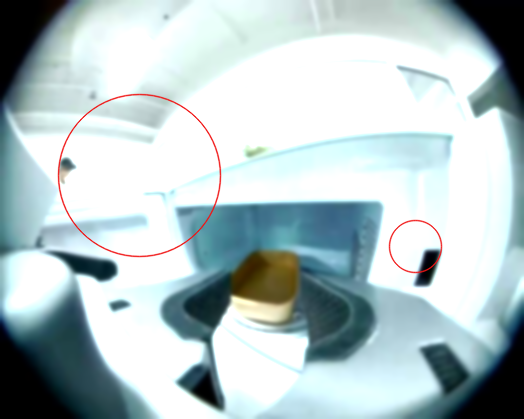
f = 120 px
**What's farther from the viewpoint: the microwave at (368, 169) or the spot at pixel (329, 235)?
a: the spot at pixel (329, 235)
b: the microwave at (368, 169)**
a

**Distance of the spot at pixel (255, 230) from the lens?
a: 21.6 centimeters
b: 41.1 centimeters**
b

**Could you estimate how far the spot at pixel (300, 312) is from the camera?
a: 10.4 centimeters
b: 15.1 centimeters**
b

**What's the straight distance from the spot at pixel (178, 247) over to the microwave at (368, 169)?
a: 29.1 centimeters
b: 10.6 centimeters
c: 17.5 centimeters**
a

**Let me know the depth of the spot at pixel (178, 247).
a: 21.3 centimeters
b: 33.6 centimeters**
a

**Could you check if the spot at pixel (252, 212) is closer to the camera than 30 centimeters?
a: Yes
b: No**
b

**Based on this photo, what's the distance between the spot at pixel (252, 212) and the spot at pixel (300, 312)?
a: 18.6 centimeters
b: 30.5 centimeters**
b

